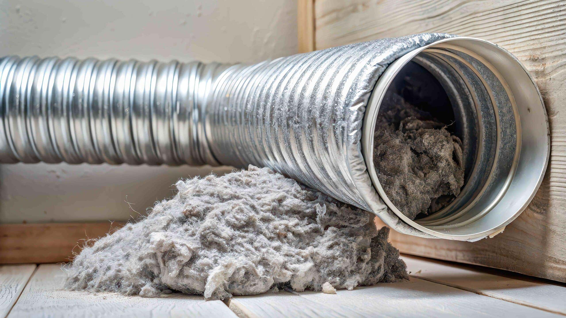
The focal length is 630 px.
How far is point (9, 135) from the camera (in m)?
0.413
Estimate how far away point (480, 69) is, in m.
0.336
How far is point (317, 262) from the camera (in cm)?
30.5
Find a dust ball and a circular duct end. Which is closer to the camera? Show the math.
Dust ball: pixel (240, 242), depth ≈ 30.1 cm
Circular duct end: pixel (480, 128), depth ≈ 35.2 cm
Comparison: 30.1 < 35.2
Closer to the camera: dust ball
